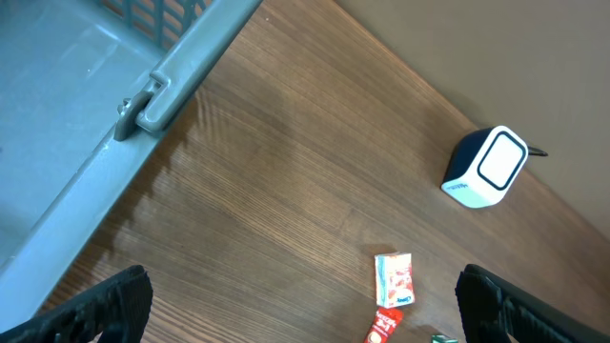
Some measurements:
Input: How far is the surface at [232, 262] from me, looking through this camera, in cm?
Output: 38.7
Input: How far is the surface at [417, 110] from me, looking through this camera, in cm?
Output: 53.9
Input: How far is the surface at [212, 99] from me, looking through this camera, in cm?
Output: 40.8
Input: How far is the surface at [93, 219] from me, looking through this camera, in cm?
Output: 19.9
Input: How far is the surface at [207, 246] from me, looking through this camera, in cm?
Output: 37.9
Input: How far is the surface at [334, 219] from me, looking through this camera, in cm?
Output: 44.9
